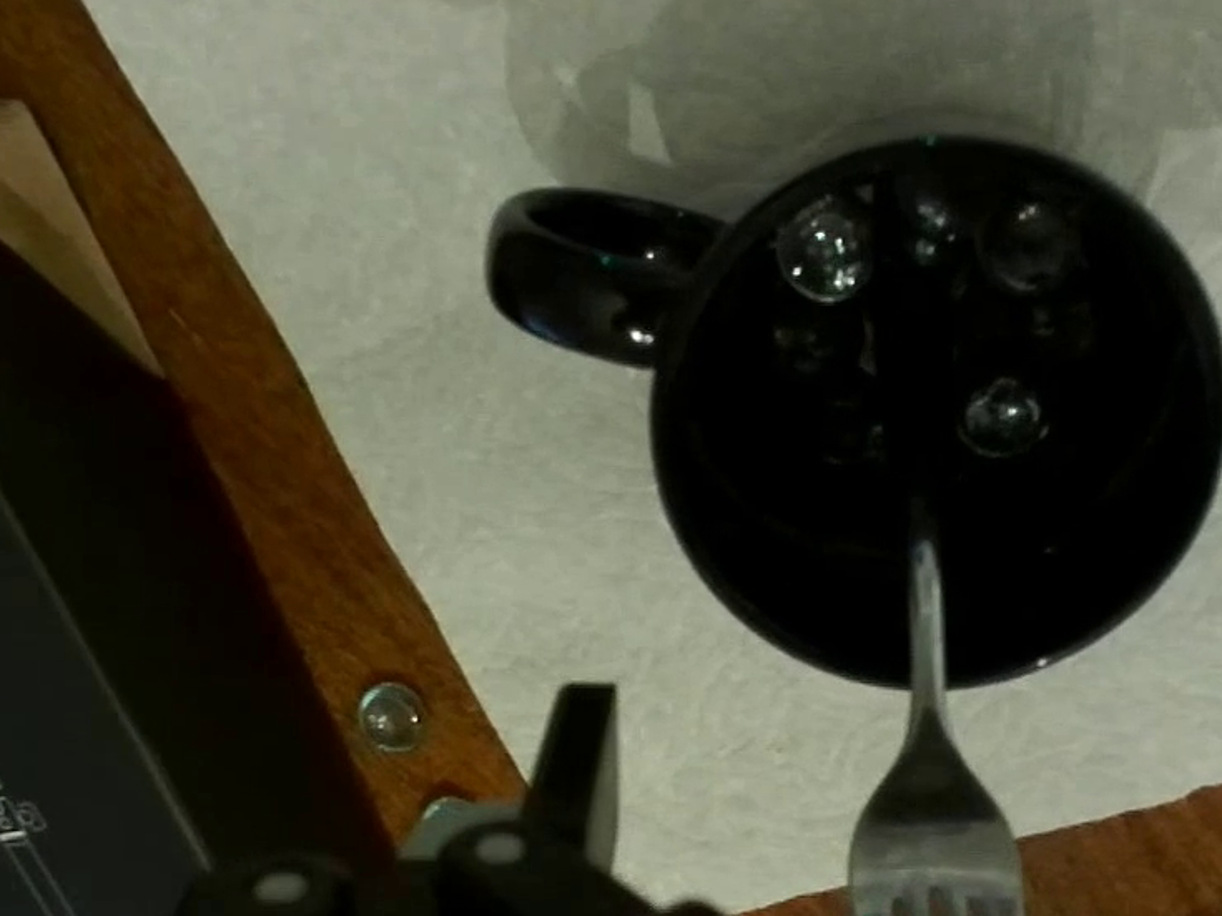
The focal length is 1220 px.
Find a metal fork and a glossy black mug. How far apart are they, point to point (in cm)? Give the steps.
Metal fork: at (936, 818), depth ≈ 17.2 cm
Glossy black mug: at (770, 552), depth ≈ 19.9 cm
Difference in the image plane ≈ 4.4 cm
Depth difference = 19.9 − 17.2 = 2.7 cm
Straight-line distance = √(difference in the image plane² + depth difference²) = √(4.4² + 2.7²) = 5.2 cm
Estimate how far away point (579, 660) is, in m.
0.305
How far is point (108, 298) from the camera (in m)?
0.284
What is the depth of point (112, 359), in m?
0.278
